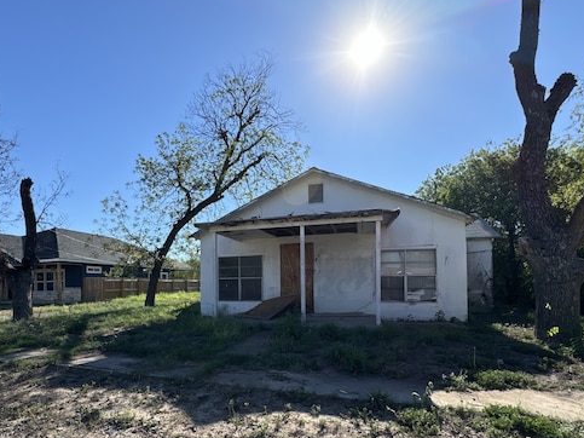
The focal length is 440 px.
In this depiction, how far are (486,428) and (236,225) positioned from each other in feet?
27.6

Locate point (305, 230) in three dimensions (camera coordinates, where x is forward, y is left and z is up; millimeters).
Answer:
(12985, -375, -343)

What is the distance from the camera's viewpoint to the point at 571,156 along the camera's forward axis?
18.6 meters

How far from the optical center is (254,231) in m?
12.9

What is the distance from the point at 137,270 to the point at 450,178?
20213 millimetres

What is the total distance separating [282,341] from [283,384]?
2615 millimetres

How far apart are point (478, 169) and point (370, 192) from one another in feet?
53.8

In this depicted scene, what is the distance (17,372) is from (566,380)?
27.6ft

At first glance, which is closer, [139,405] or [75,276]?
[139,405]

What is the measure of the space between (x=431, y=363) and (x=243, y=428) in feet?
12.7

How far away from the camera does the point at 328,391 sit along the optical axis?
5.66 meters

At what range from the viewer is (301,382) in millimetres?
6059

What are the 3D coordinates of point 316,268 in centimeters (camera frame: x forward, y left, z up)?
(1341, -72, -149)

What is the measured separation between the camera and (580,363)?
7.55 m

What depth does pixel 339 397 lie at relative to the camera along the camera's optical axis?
538cm

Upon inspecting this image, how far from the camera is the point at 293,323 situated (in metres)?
9.84

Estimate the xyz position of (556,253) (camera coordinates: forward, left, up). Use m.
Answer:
(9.68, -5.57, -0.73)

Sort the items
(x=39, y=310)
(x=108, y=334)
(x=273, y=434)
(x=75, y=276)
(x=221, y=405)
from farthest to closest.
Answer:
(x=75, y=276) > (x=39, y=310) > (x=108, y=334) > (x=221, y=405) > (x=273, y=434)

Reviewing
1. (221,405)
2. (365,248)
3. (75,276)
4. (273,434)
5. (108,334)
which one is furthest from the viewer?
(75,276)

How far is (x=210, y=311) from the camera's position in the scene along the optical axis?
1388cm

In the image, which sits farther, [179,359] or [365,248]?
[365,248]

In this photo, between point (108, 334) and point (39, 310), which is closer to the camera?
point (108, 334)

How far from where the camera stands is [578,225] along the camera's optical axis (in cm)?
969
